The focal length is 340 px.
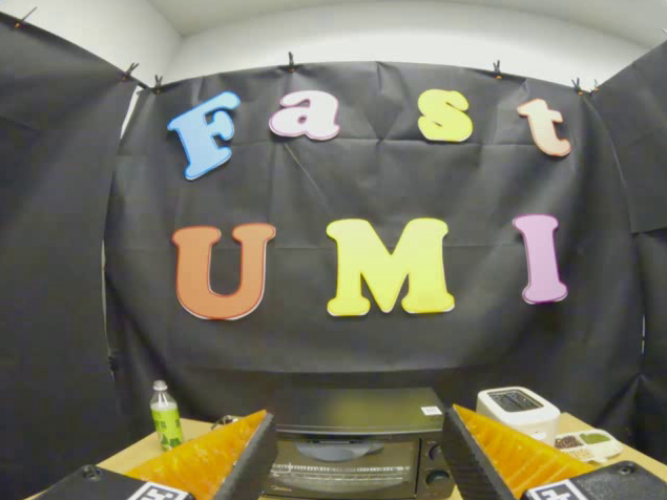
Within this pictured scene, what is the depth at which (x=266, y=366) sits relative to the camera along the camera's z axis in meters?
0.843

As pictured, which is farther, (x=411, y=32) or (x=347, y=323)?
(x=411, y=32)

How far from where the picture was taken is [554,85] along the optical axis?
110.0 centimetres

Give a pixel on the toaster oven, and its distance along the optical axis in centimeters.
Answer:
(356, 451), 38.5 centimeters

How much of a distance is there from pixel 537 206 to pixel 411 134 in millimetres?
485

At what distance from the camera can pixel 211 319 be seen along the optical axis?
89.4 centimetres

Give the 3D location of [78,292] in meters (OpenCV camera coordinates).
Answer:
(-0.733, 0.111, 0.776)

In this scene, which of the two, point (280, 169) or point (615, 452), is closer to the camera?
point (615, 452)

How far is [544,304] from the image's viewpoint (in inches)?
33.74

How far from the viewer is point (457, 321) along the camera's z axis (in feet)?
2.815

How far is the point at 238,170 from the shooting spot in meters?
1.048

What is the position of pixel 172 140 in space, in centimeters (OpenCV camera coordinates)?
(-58.8, -47.3, 110.5)

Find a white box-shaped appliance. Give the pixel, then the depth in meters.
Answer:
[517, 411], 0.484 meters

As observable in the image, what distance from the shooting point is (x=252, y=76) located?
116.6 centimetres

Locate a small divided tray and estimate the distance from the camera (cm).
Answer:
[587,442], 47.0 cm

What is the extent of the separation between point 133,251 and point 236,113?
64.3cm

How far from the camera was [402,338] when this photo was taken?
85.3 centimetres

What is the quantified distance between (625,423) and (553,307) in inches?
24.40

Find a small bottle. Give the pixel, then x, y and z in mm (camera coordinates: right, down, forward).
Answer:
(165, 416), at (-356, 376, 565)

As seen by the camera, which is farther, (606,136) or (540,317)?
(606,136)
